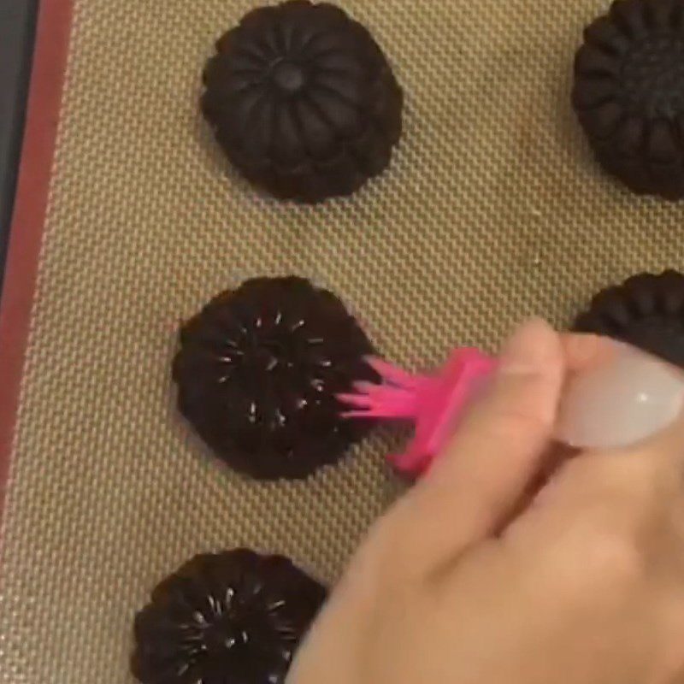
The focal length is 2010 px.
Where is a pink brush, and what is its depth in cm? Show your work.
Pixel: (421, 403)
Edges: (348, 416), (495, 365)
Size in pixels = √((495 - 348)² + (416 - 365)²) = 156 px
Actual size ≈ 3.8 cm
Distance = focal length · actual size / size in pixels = 2010 · 3.8 / 156 = 49.0 cm
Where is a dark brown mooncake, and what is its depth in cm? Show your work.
Pixel: (272, 376)
Edges: (263, 279), (282, 477)
Size in pixels = √((282 - 263)² + (477 - 279)²) = 199 px
Actual size ≈ 5.0 cm
Distance = focal length · actual size / size in pixels = 2010 · 5.0 / 199 = 50.5 cm
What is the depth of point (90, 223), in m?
0.539
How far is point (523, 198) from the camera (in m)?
0.530
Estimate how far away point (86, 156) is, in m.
0.542
